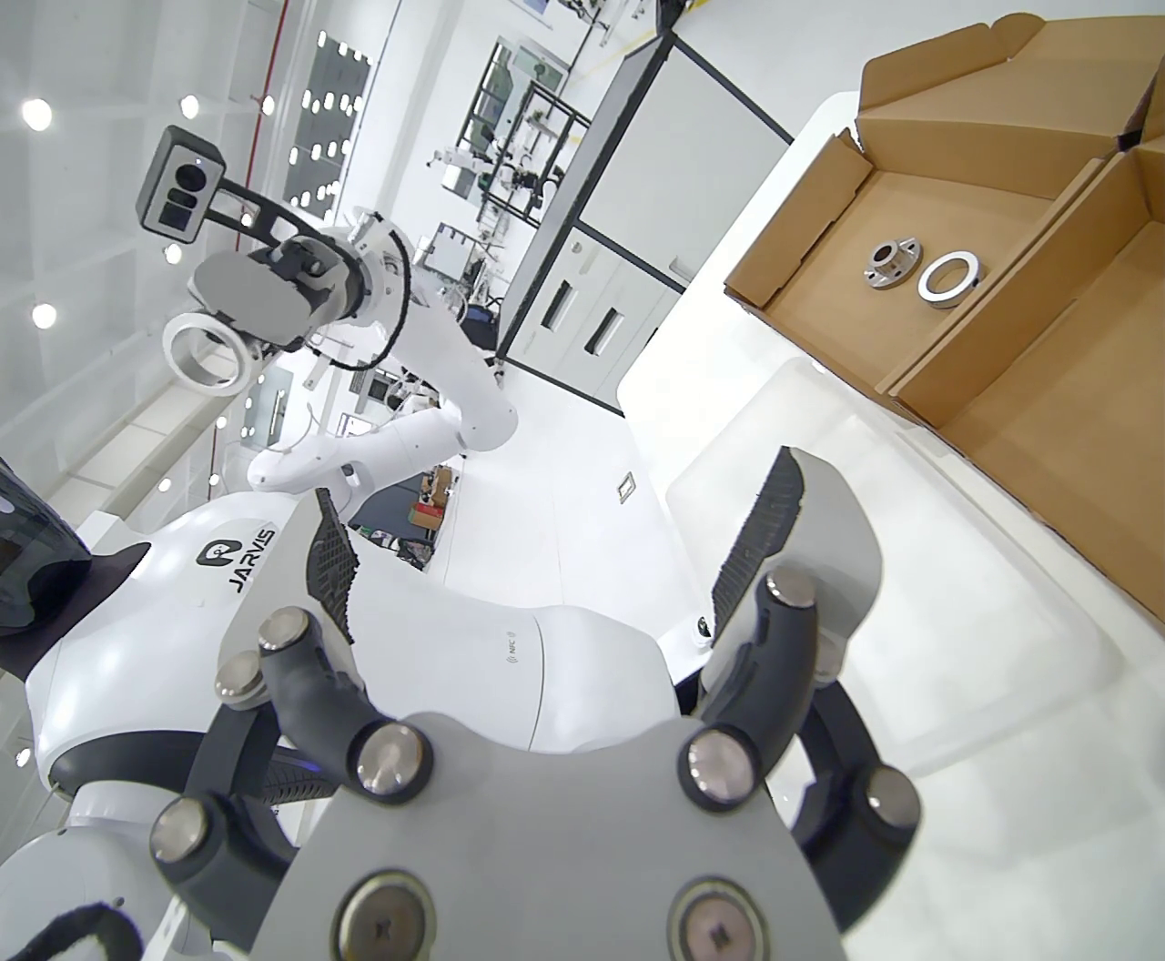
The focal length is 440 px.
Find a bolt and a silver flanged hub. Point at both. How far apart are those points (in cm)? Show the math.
Bolt: at (179, 829), depth ≈ 5.6 cm
Silver flanged hub: at (892, 261), depth ≈ 41.5 cm
Difference in the image plane ≈ 46.9 cm
Depth difference = 41.5 - 5.6 = 35.9 cm
Straight-line distance = √(difference in the image plane² + depth difference²) = √(46.9² + 35.9²) = 59.1 cm
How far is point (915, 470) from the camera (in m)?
0.349
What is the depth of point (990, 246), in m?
0.345
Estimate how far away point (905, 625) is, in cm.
31.8
